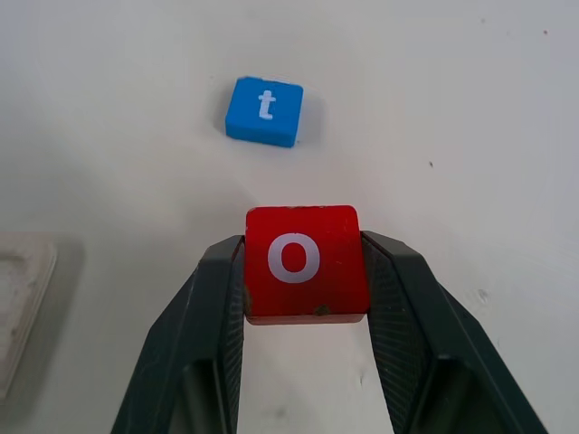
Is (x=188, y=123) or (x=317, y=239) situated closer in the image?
(x=317, y=239)

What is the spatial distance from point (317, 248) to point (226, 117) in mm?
92

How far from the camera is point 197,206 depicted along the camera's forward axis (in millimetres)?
148

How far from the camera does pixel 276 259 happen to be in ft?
0.318

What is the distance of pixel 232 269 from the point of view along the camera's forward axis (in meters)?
0.077

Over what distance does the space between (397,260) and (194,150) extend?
115 mm

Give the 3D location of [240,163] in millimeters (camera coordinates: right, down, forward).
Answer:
(-20, -24, 162)

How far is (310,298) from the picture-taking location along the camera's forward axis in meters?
0.092

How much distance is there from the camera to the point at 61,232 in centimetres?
13.6

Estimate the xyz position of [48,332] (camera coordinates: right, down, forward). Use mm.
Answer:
(-82, 40, 122)

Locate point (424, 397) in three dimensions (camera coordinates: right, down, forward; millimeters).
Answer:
(25, 32, 63)

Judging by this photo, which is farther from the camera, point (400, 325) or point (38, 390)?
point (38, 390)

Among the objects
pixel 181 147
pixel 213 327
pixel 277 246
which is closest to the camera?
pixel 213 327

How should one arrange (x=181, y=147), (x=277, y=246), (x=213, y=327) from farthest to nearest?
(x=181, y=147), (x=277, y=246), (x=213, y=327)

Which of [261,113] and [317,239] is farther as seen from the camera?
[261,113]

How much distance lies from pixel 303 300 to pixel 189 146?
0.102m

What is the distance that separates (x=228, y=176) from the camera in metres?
0.157

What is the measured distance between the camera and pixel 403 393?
6.8cm

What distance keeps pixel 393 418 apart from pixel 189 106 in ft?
0.510

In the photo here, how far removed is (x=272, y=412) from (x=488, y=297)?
96mm

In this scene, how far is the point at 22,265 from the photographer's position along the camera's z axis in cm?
12.9

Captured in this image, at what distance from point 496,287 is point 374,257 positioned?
0.088 meters

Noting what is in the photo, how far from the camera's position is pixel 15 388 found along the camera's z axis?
0.376 ft
